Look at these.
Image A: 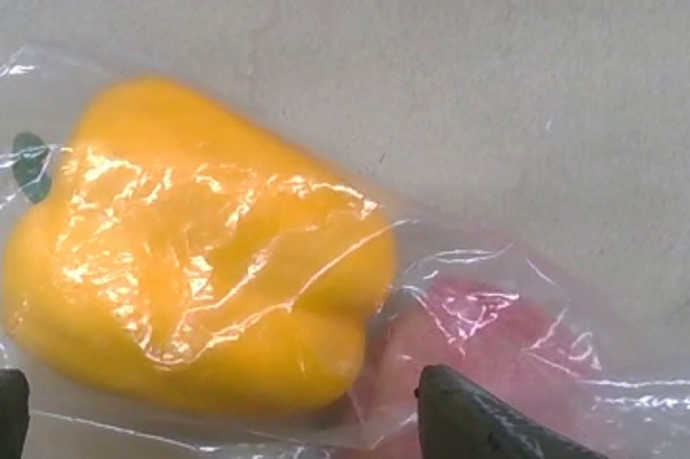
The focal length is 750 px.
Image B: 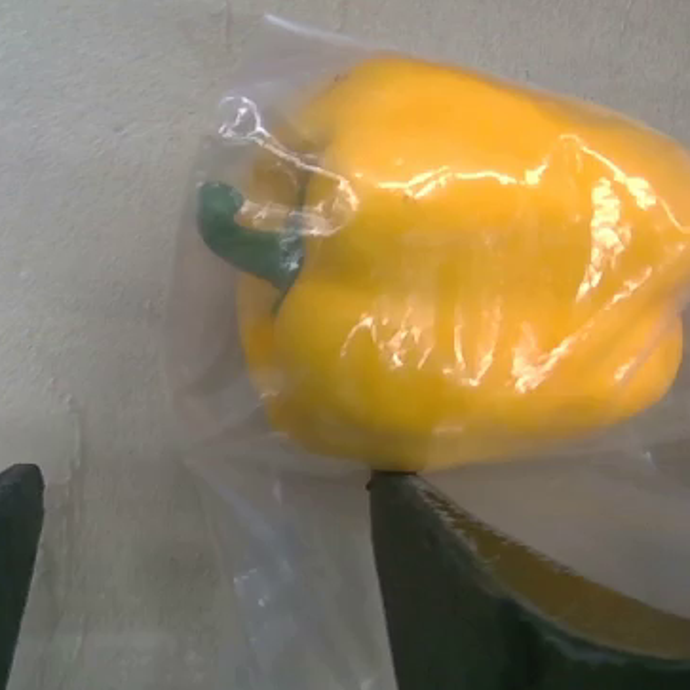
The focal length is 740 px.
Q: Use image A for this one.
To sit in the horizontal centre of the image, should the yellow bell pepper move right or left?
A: right
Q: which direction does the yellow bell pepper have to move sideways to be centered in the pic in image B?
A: left
